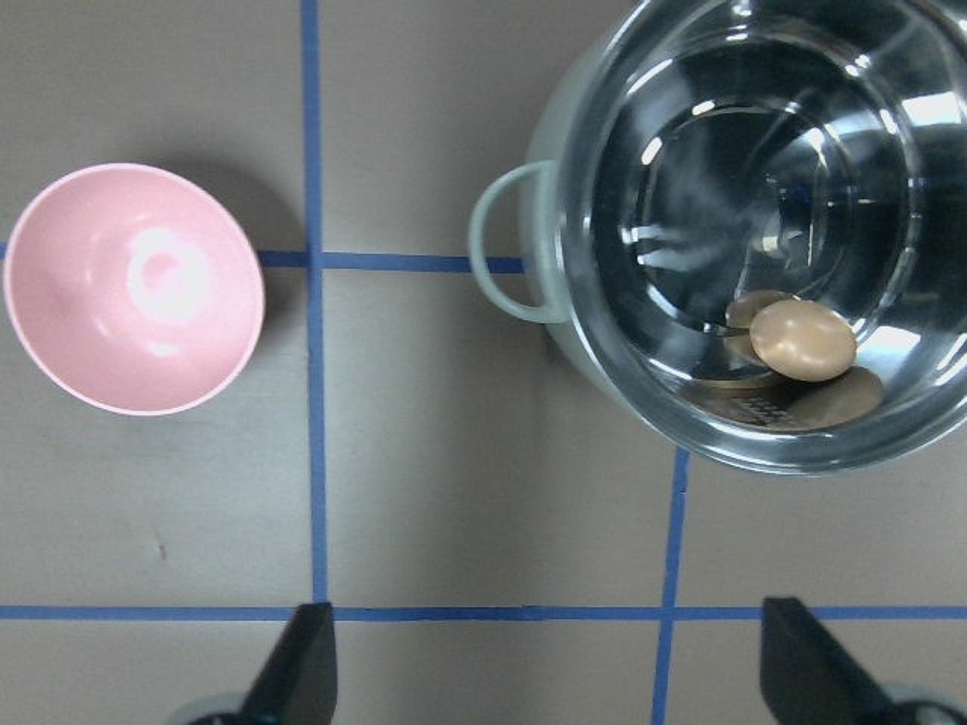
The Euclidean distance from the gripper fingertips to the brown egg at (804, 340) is 274 mm.
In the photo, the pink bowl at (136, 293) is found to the left of the gripper.
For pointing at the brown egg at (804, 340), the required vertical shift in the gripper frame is up.
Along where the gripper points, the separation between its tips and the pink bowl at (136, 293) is 267 mm.
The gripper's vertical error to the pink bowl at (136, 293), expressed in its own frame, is 72 mm up.
